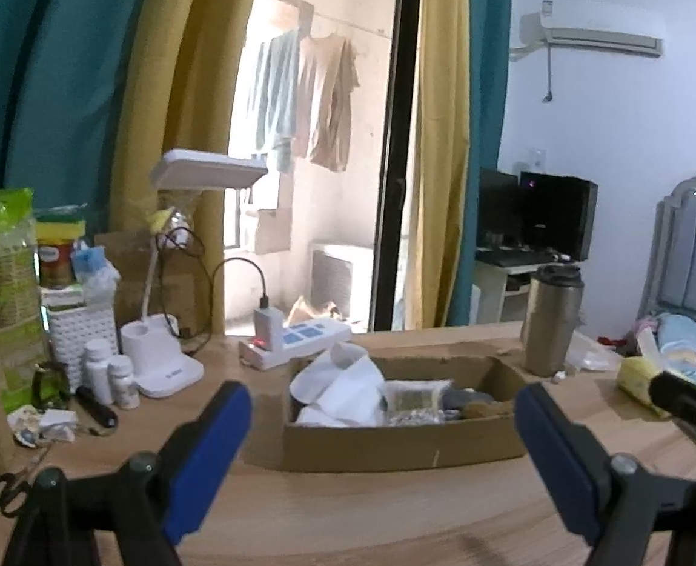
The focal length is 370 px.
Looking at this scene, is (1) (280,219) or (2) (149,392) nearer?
(2) (149,392)

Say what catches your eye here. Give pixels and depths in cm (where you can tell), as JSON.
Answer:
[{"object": "lamp", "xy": [165, 351], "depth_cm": 46.1}, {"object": "steel tumbler", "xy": [552, 321], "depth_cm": 48.5}, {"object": "clear packet", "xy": [419, 400]}, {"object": "shallow cardboard box", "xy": [407, 442], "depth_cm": 31.2}]

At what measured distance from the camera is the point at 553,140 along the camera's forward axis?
6.290 feet

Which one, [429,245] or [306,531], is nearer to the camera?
[306,531]

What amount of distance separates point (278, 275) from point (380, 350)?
7.307 ft

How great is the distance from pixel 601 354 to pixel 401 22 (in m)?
1.348

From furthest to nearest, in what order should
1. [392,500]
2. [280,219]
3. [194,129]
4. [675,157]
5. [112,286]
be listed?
[280,219], [675,157], [194,129], [112,286], [392,500]

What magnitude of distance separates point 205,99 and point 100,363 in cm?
48.3

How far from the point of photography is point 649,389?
0.446ft

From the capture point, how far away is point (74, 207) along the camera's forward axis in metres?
0.510

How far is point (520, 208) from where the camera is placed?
72.77 inches

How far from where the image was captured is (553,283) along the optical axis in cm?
47.4

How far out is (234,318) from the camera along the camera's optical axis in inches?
107.63

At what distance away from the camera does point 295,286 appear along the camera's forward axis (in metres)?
2.821

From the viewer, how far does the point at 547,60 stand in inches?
72.07

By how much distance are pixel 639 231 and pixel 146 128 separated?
7.620ft

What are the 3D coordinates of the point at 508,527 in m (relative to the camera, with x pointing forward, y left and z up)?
(0.249, -0.135, -0.213)

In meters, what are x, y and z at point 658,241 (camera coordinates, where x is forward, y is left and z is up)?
(1.564, -1.763, 0.249)
